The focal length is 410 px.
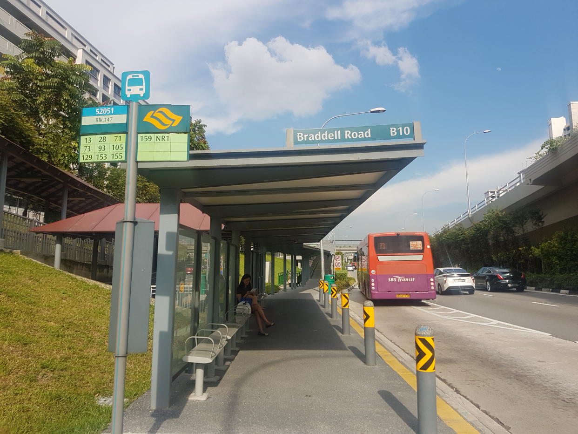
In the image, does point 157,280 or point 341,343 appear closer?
point 157,280

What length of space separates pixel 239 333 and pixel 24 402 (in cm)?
477

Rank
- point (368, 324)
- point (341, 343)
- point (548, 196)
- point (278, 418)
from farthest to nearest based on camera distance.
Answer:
point (548, 196), point (341, 343), point (368, 324), point (278, 418)

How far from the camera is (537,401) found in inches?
204

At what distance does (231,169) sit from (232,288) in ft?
19.2

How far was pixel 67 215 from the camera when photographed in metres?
24.8

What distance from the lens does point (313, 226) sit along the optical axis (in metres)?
14.0

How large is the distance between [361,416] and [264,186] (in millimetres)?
3406

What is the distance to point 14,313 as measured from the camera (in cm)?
753

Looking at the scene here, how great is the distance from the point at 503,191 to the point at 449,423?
3625cm

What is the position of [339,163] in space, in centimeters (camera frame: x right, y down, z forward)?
(63, -67, 511)

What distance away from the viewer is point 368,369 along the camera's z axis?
650 cm

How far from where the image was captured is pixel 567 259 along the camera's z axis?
2459cm

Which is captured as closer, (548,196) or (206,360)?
(206,360)

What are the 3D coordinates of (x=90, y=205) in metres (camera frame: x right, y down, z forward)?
(-11.07, -0.66, 22.86)

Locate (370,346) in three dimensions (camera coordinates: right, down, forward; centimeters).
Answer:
(134, 213, 678)

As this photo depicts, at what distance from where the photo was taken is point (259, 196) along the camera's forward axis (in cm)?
720

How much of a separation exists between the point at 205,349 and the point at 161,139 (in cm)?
326

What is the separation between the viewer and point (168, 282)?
5.02 m

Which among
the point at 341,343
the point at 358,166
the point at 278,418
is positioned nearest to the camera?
the point at 278,418

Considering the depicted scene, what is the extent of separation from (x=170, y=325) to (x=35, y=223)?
49.3 feet

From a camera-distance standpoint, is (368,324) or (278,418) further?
(368,324)

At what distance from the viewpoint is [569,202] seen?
2762cm
